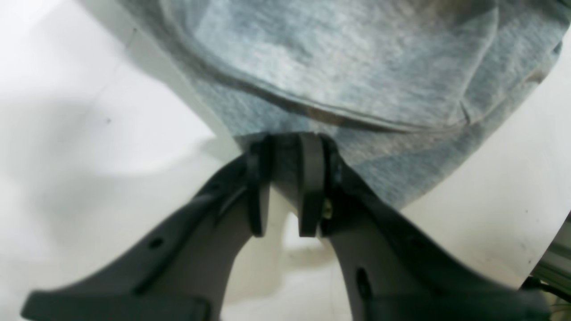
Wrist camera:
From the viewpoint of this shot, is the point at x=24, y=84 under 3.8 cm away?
no
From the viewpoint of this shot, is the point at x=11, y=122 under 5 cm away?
no
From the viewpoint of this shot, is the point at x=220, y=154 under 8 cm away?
no
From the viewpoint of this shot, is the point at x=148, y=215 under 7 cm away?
no
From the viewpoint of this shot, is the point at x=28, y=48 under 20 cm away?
yes
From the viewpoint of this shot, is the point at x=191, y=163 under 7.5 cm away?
no
